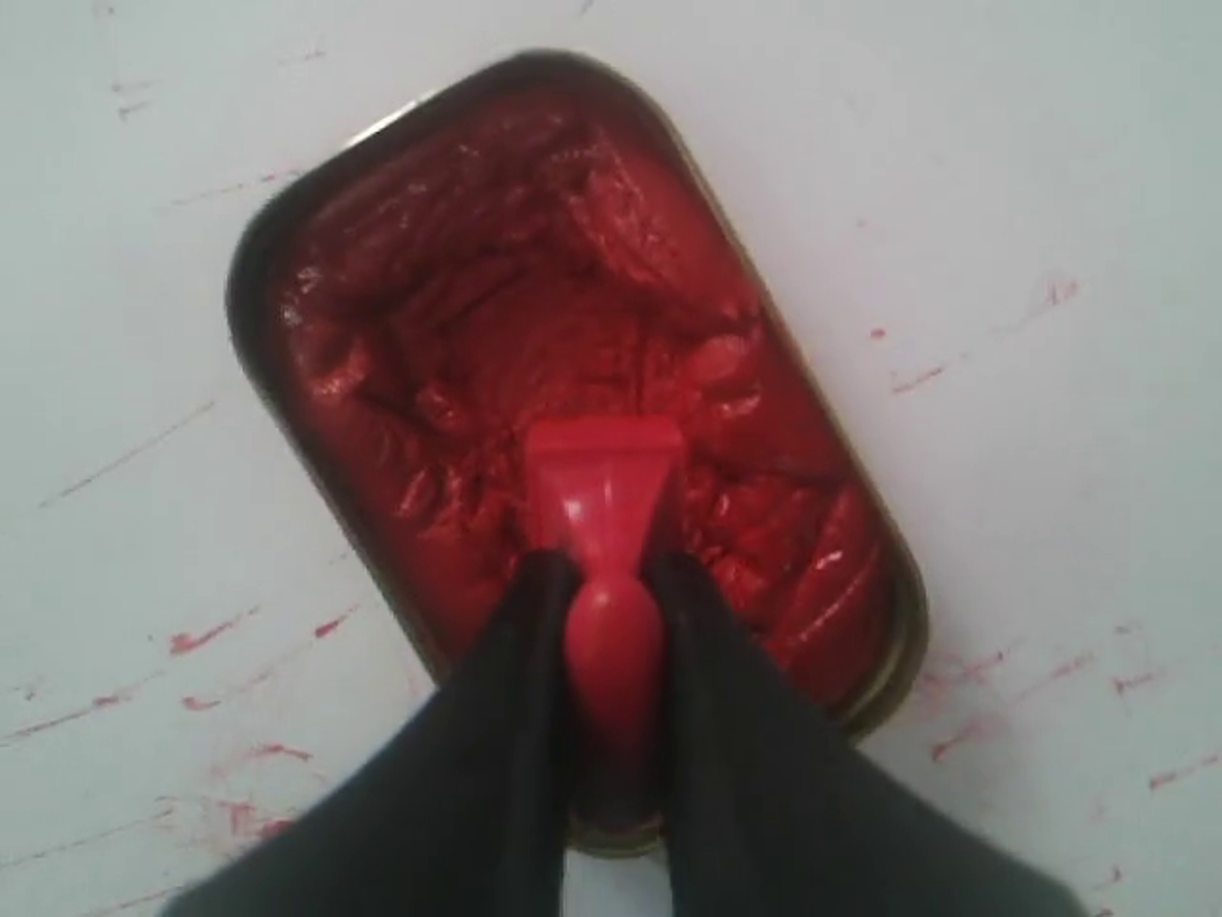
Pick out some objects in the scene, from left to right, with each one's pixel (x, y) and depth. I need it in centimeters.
metal tin: [264, 239], 15.9 cm
red paste: [537, 253], 16.9 cm

